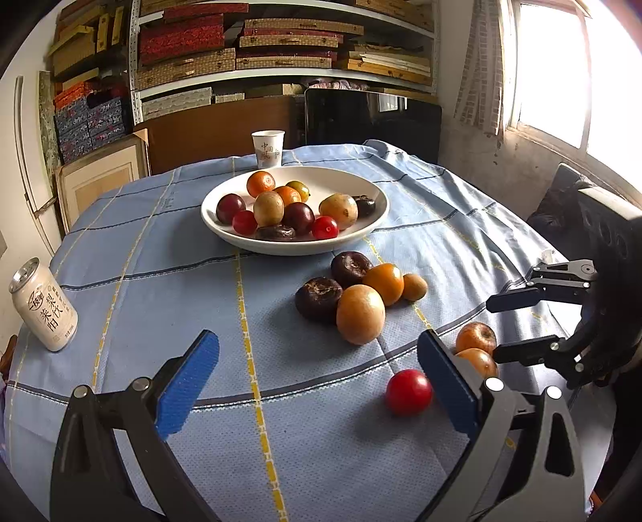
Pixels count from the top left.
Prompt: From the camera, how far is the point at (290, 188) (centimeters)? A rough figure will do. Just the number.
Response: 31

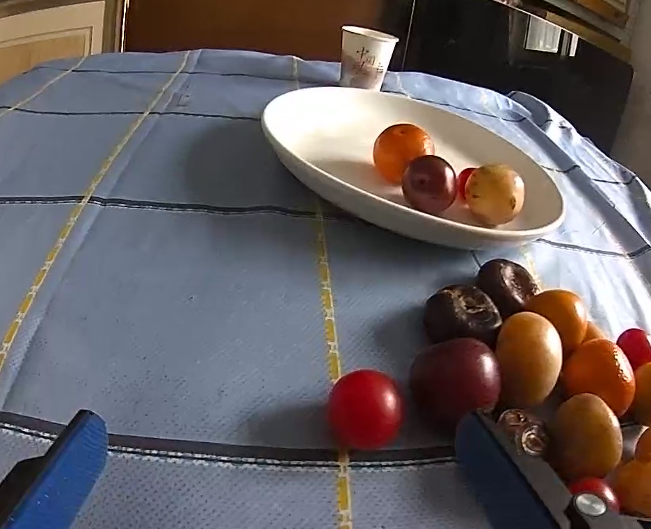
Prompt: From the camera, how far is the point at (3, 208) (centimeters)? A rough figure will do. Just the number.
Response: 23

